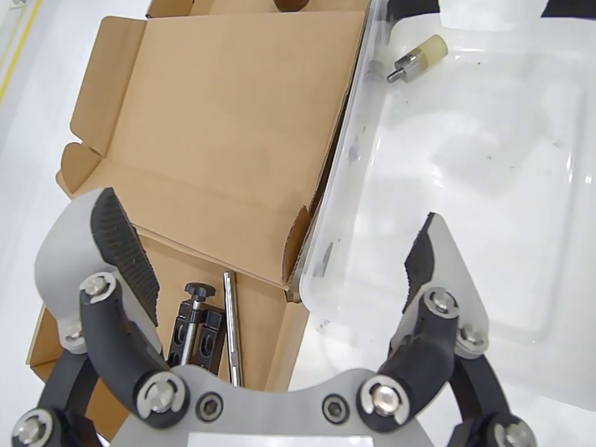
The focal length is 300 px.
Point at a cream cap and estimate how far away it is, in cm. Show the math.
Pixel: (421, 58)
Endpoints: (389, 81), (444, 42)
Size in the image = sqrt((444 - 389)^2 + (81 - 42)^2) = 67 px
Physical size ≈ 6.3 cm
Depth = focal length * physical size / size in the image = 300 * 6.3 / 67 = 28.2 cm
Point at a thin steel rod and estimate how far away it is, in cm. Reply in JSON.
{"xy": [231, 325], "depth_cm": 32.3}
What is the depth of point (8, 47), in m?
2.224
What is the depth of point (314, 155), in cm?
28.3
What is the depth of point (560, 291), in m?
0.230
